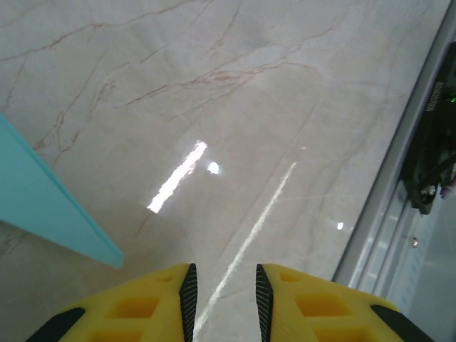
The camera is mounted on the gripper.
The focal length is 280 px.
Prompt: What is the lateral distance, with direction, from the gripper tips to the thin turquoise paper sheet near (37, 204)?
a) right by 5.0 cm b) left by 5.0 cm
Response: b)

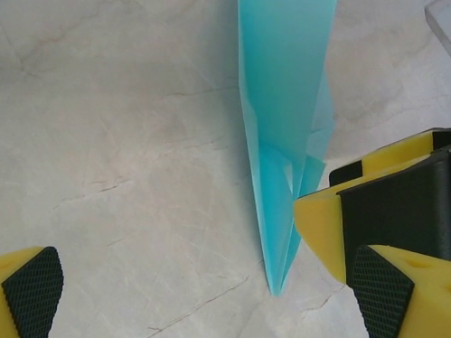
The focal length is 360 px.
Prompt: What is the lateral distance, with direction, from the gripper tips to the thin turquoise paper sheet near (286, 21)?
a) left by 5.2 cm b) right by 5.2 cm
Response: b)

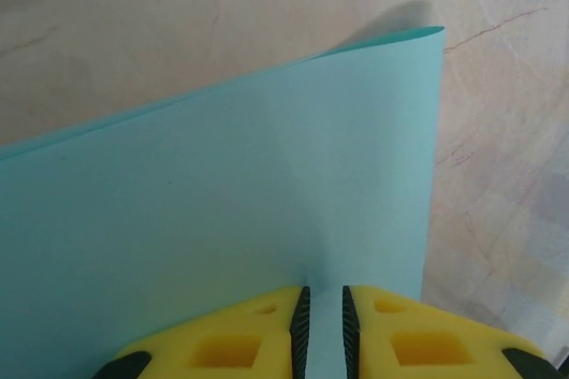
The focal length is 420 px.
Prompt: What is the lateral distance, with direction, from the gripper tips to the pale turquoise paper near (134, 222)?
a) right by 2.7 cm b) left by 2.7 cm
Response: b)

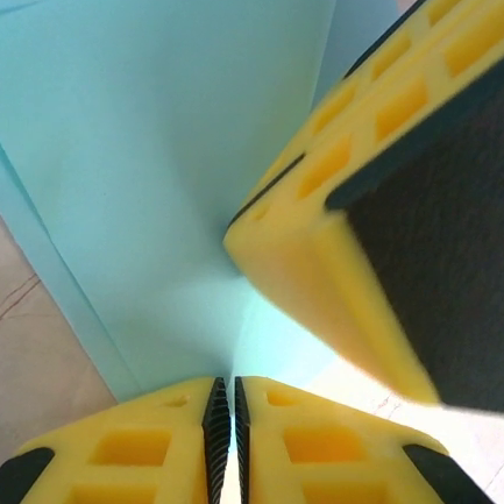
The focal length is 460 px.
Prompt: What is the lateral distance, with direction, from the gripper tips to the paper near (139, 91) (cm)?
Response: Left by 1.4 cm

